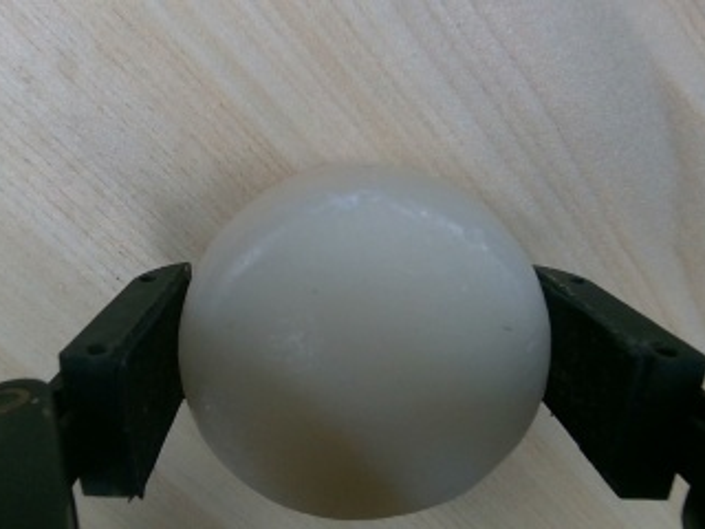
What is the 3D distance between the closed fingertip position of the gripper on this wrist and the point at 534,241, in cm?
4.5

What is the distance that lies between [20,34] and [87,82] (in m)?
0.015

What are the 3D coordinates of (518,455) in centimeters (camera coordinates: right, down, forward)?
(4.5, 5.2, 13.4)

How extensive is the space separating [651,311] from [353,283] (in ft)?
0.294

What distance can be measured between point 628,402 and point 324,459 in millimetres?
48

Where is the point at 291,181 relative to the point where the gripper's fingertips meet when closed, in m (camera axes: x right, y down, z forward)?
(-0.010, -0.023, -0.030)

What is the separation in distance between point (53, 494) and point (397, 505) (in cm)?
5.9

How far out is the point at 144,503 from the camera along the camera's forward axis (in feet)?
0.413

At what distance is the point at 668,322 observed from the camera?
126 millimetres

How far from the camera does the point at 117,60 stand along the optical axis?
93 millimetres

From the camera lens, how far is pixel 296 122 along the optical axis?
0.101 m

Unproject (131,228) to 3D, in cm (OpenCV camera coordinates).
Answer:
(-5.0, -0.8, 10.4)

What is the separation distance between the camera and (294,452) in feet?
0.271

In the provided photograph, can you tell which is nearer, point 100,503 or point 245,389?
point 245,389

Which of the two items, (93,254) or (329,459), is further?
(93,254)

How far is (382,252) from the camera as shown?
0.245ft

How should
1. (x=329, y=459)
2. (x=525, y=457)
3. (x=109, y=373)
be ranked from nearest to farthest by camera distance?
(x=109, y=373) < (x=329, y=459) < (x=525, y=457)

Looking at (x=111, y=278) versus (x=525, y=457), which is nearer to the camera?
(x=111, y=278)

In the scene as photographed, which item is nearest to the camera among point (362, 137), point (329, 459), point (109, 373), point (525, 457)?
point (109, 373)

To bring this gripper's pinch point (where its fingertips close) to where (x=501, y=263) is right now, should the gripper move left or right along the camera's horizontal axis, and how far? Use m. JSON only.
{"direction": "right", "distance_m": 0.024}

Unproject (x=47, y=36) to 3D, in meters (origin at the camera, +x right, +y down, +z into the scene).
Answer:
(-0.061, -0.046, 0.090)

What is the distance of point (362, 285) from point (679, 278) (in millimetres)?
91

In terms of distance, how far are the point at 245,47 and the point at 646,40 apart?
0.273 feet

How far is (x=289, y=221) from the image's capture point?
0.244ft

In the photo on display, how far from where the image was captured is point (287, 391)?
0.260ft

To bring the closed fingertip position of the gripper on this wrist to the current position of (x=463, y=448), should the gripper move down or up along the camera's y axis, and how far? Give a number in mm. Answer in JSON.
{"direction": "down", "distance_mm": 23}

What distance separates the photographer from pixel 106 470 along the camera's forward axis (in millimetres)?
67
